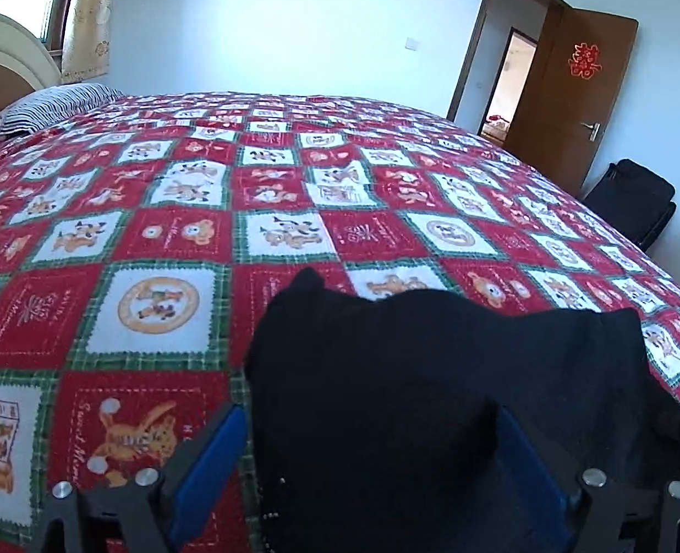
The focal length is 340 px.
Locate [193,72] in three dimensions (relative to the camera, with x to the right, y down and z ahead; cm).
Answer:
(-97.5, -135.6, 176.3)

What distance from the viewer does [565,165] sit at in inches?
82.86

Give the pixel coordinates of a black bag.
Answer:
(632, 198)

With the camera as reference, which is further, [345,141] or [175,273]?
[345,141]

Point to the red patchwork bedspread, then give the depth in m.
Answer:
(159, 226), 0.255 m

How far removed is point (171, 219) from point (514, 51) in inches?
194.56

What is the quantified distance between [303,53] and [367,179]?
2.003m

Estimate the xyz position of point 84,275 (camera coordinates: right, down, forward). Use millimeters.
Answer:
(-181, -7, 188)

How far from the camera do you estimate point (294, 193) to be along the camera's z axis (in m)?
0.363

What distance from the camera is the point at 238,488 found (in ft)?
0.370

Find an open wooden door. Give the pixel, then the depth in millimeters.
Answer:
(571, 99), 1923 millimeters

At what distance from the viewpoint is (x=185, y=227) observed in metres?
0.263

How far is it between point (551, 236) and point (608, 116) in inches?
90.20

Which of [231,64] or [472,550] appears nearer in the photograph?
[472,550]

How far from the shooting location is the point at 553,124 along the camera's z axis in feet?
7.056

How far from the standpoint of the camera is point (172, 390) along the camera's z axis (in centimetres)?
14.2

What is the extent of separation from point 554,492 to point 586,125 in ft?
9.179

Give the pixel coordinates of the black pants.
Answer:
[434, 358]

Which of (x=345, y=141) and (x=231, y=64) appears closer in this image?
(x=345, y=141)

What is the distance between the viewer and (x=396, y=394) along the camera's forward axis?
0.416 feet

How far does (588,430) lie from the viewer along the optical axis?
12.6 centimetres

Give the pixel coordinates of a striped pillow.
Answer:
(54,105)
